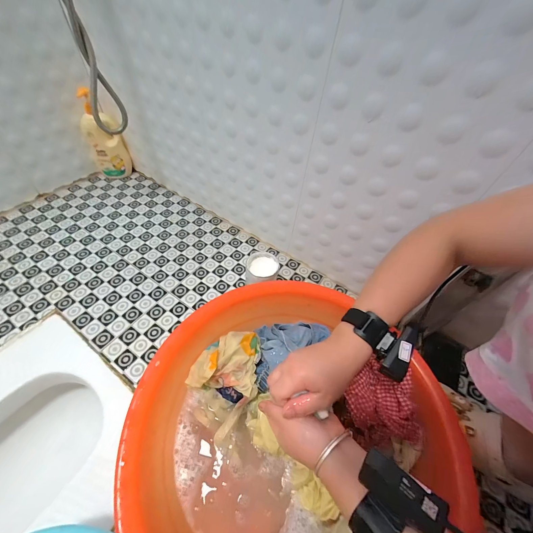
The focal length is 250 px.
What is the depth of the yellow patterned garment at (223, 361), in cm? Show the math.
Endpoints: (185, 380), (256, 379)
Actual size ≈ 13.1 cm
Size in pixels = √((256 - 185)² + (380 - 379)²) = 71 px
Distance = focal length × actual size / size in pixels = 250 × 13.1 / 71 = 46.1 cm
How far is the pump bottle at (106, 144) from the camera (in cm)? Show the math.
Endpoints: (81, 87), (121, 177)
Actual size ≈ 31.4 cm
Size in pixels = √((121 - 81)² + (177 - 87)²) = 98 px
Distance = focal length × actual size / size in pixels = 250 × 31.4 / 98 = 80.1 cm
